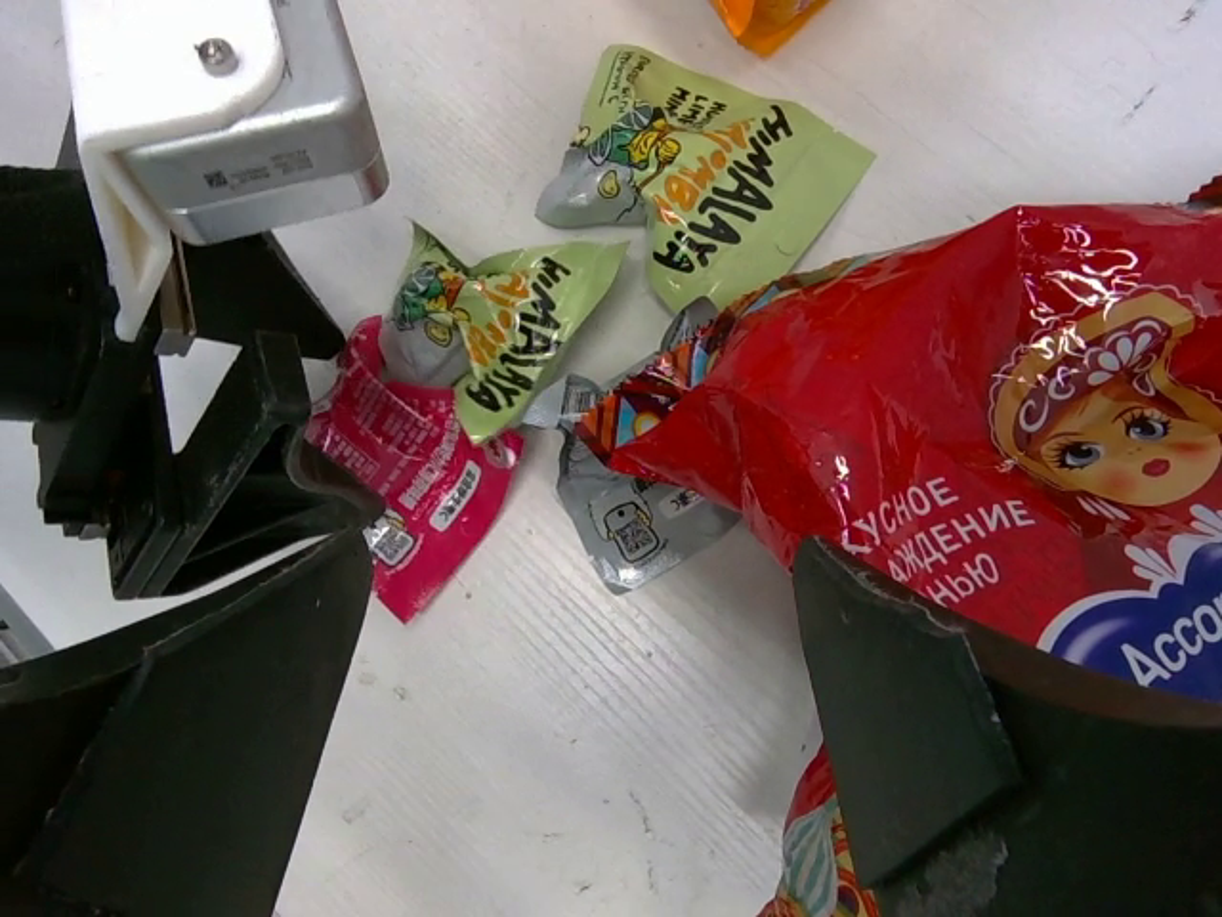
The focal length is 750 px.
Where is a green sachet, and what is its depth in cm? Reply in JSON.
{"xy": [736, 176], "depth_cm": 25.0}
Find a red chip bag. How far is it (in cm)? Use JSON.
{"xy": [982, 405], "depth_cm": 18.8}
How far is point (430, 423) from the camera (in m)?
0.283
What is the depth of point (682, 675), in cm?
26.8
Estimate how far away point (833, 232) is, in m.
0.259
